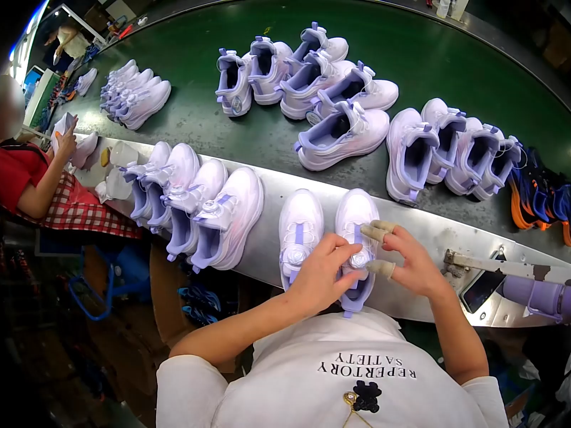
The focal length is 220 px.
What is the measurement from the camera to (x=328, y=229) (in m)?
0.441

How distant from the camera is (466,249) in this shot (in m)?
0.368

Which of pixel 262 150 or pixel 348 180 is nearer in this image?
pixel 348 180

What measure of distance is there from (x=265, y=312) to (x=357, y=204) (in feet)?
0.804

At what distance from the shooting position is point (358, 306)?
31.4 centimetres

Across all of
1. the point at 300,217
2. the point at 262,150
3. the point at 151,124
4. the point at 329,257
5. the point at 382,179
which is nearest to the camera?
the point at 329,257

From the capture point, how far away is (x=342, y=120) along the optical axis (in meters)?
0.390

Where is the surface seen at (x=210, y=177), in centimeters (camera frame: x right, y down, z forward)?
(-16.2, -7.7, 44.7)

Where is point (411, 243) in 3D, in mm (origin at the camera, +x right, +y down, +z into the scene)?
(185, 45, 286)

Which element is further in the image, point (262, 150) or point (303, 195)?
point (262, 150)

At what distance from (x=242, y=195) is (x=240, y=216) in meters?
0.044

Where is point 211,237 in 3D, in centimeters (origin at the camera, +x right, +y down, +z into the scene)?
(-15.8, 5.1, 45.2)

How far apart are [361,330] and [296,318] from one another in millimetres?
102

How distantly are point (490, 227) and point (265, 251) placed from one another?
1.811 ft

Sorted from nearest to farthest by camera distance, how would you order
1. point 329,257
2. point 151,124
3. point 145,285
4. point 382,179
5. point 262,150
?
point 329,257
point 382,179
point 262,150
point 151,124
point 145,285

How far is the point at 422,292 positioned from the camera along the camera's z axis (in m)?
0.249

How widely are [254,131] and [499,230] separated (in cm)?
69.1

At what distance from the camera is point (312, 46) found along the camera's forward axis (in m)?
0.433

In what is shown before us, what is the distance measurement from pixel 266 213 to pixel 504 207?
62.7 cm

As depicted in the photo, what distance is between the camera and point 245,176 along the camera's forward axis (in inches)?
17.40

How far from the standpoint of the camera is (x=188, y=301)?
85.9 centimetres

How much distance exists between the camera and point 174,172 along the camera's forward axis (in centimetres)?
45.5

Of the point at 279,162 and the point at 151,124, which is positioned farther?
the point at 151,124
